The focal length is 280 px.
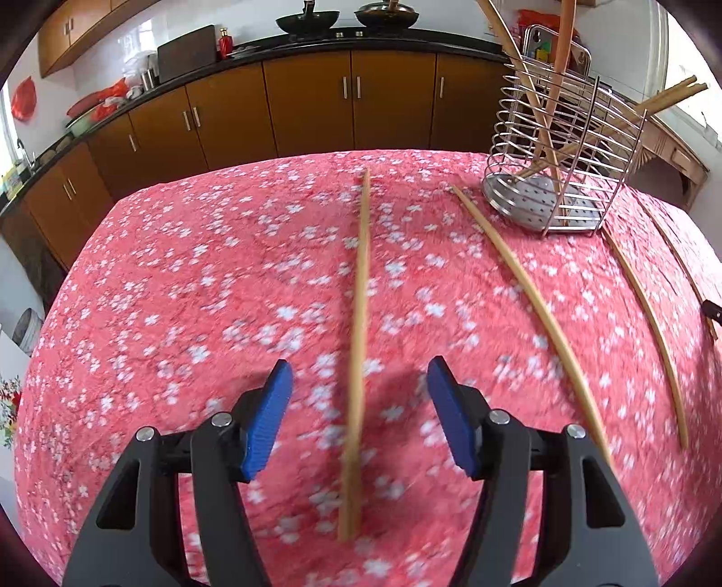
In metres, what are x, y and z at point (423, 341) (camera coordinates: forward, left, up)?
(0.131, -0.031, -0.023)

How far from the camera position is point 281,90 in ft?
2.976

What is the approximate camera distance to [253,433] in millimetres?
70

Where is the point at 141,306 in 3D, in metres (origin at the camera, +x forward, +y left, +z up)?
(0.146, 0.148, -0.009)

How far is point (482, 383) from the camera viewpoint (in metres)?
0.115

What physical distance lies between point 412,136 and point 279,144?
0.623 m

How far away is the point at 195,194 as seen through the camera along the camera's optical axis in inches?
9.02

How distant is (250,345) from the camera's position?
13.0 centimetres

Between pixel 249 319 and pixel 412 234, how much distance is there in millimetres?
114

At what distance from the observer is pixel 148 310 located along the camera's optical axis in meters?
0.144

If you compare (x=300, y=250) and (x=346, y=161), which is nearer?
(x=300, y=250)

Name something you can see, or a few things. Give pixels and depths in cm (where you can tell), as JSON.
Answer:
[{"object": "table", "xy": [180, 271], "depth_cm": 16.5}, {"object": "wire utensil holder", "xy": [564, 149]}, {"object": "wooden chopstick", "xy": [359, 325], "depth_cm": 13.7}]

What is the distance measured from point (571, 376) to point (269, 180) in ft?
0.898

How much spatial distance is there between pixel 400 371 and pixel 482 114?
1.407 meters

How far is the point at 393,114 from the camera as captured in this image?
1.055m

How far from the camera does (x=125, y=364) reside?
0.119 metres

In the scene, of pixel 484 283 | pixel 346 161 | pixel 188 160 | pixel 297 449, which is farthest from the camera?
pixel 188 160

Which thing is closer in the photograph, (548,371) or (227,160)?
(548,371)
